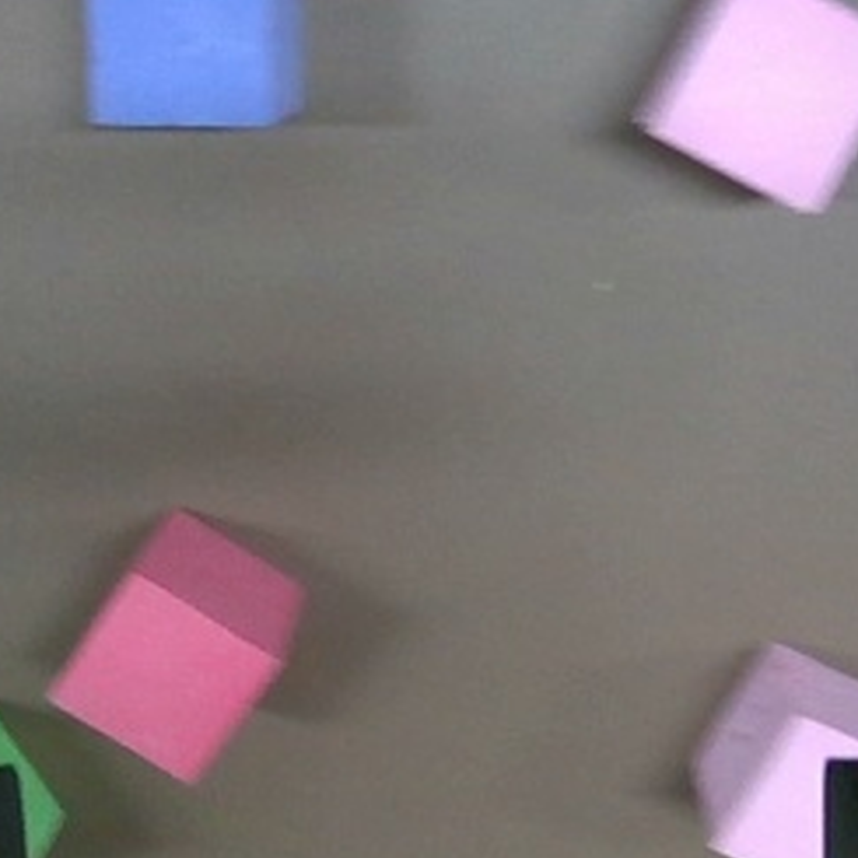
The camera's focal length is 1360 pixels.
### Which thirds line would the pink cube at <183, 646> have to cross the centre of the frame to reach: left or right? Answer in JSON.
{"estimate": "right"}

### Which way should I slide the picture under the crop box to centre the pink block at <775, 85>, right or left? Answer in JSON.
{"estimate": "left"}

### If the wrist camera were rolled a half turn about its viewing axis before the shot, which side of the pink block at <775, 85> would the pink cube at <183, 646> appear on, right or left? Answer in JSON.
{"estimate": "right"}

### If y increases upward from the bottom of the image, is the y of the pink cube at <183, 646> minus the y of the pink block at <775, 85> positive or negative? Answer in JSON.
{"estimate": "negative"}

